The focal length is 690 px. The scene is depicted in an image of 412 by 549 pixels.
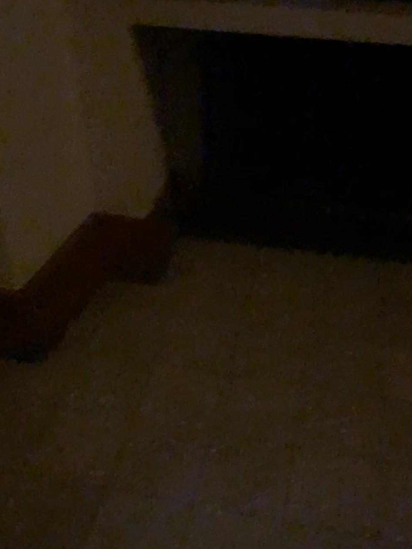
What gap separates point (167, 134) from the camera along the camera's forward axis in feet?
6.73

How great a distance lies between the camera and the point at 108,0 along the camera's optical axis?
5.44ft

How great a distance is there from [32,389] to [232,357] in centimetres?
53

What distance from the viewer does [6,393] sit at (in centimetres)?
177

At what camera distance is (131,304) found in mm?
2043

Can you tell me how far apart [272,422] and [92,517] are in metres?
0.48

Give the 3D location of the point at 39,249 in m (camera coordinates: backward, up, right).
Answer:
(-1.82, 0.07, -0.43)

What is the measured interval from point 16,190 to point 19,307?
0.34 meters

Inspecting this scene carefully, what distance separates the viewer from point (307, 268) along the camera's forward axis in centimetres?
218

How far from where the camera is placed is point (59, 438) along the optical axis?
1.66 meters

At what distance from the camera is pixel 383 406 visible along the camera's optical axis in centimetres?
173

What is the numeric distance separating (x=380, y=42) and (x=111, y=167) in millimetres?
796

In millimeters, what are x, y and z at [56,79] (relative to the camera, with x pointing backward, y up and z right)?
(-1685, 474, -363)

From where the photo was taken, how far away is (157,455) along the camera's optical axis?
1.62 m

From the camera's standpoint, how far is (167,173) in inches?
83.3

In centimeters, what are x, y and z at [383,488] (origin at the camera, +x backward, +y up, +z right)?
(-155, -48, 40)
